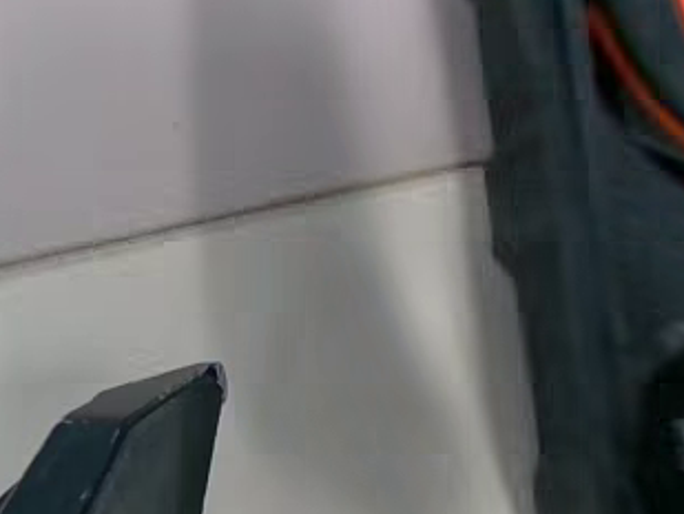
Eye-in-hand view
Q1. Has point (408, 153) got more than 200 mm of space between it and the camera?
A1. nope

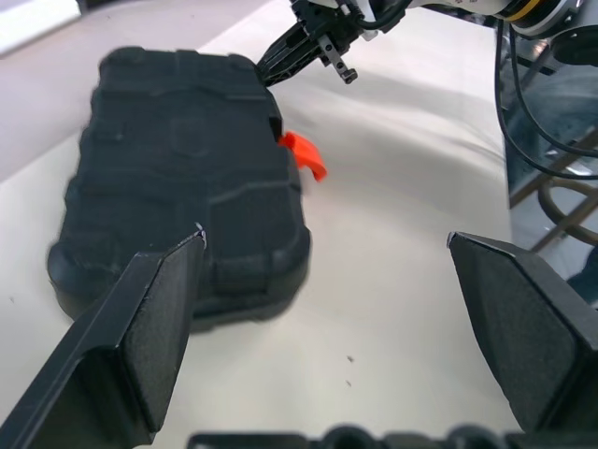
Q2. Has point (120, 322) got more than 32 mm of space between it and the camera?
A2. yep

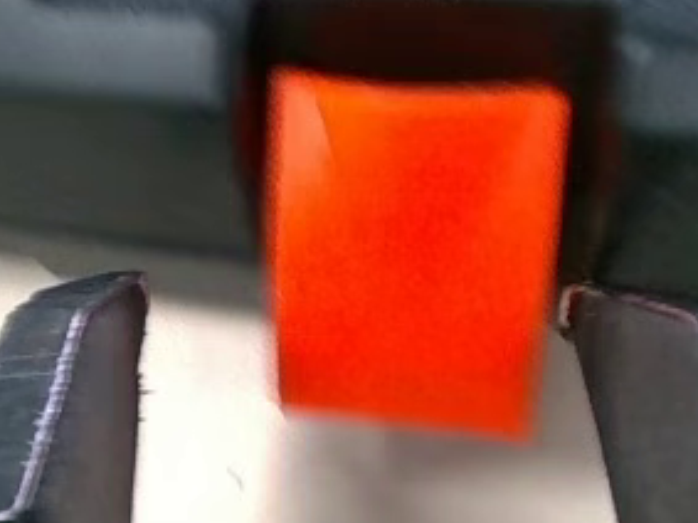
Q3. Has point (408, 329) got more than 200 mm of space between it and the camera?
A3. nope

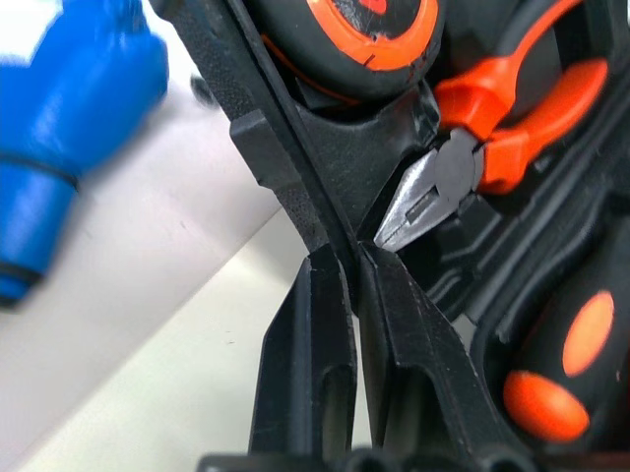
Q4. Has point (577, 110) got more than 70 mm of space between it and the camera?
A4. yep

